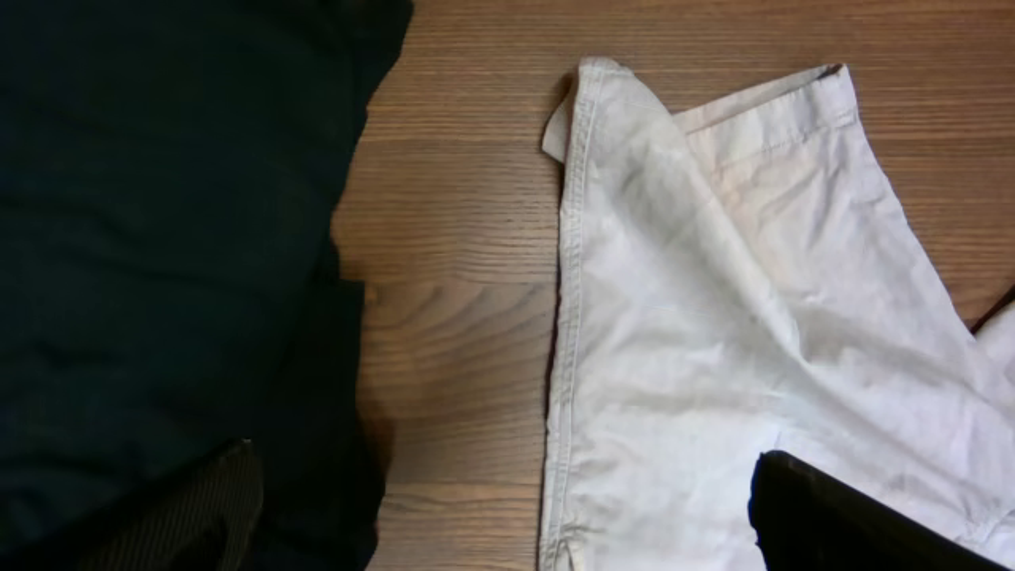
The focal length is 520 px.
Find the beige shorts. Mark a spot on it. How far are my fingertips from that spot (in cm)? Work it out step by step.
Where the fingertips would meet: pixel (504, 470), depth ≈ 9.5 cm
Beige shorts: pixel (763, 333), depth ≈ 32.9 cm
Ahead = object depth − fingertip depth = 32.9 − 9.5 = 23.4 cm
Right of the fingertips ≈ 16.4 cm
Down from the fingertips ≈ -0.4 cm
Straight-line distance = √(ahead² + right² + down²) = √(23.4² + 16.4² + (-0.4)²) = 28.6 cm
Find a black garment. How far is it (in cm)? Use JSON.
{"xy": [184, 102], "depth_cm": 28.5}
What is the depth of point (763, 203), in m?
0.329
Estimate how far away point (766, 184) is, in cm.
32.9
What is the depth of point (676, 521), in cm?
32.7
